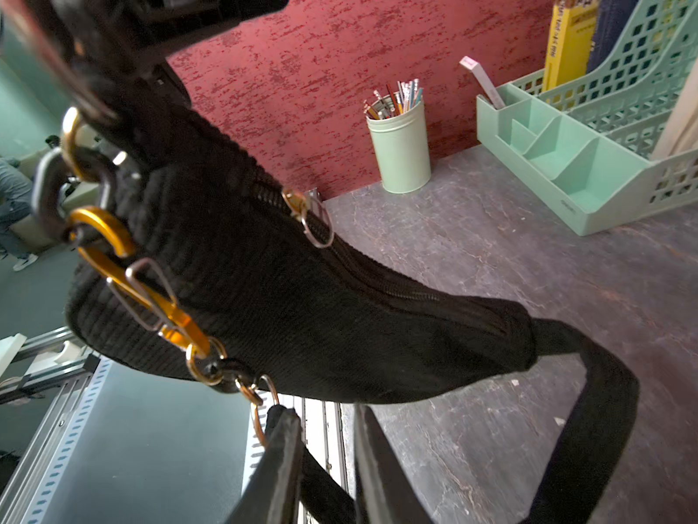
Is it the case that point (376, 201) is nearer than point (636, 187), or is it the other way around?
point (636, 187)

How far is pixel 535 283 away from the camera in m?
0.43

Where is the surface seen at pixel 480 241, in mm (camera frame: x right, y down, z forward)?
(211, -32, 500)

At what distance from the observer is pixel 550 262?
0.44 m

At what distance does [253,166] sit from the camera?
82 mm

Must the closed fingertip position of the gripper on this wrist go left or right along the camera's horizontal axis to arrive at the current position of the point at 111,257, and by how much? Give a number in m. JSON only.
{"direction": "left", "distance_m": 0.053}

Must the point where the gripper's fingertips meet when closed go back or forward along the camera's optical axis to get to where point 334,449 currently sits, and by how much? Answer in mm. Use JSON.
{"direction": "forward", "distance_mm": 266}

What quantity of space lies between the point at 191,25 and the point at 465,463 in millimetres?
392

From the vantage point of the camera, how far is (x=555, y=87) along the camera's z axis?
0.59 m

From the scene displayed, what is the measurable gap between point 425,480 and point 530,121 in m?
0.59

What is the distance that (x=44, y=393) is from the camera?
0.58 meters

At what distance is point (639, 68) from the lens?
1.809 ft

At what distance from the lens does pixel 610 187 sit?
1.485 ft

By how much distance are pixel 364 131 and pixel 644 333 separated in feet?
1.83

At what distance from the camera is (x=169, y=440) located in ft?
1.40

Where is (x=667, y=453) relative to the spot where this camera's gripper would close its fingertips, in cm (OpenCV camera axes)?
(29.0, 11.0, 19.6)

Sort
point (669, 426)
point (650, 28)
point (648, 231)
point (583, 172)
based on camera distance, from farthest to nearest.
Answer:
point (650, 28)
point (583, 172)
point (648, 231)
point (669, 426)

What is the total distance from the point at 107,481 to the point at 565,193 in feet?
2.58

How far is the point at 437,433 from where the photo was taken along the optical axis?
34.6cm

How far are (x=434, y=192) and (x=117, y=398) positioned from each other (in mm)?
705

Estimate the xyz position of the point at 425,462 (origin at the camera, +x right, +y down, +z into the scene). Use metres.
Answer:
(0.081, 0.202, 0.331)

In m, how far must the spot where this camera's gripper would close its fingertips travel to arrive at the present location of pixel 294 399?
0.35

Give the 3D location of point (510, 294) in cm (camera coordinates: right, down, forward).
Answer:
(22.0, 4.2, 42.6)

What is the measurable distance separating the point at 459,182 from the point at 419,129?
0.13m

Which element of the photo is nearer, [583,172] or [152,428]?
[152,428]

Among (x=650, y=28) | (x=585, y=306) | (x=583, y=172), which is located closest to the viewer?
(x=585, y=306)

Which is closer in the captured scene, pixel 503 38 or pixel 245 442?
pixel 245 442
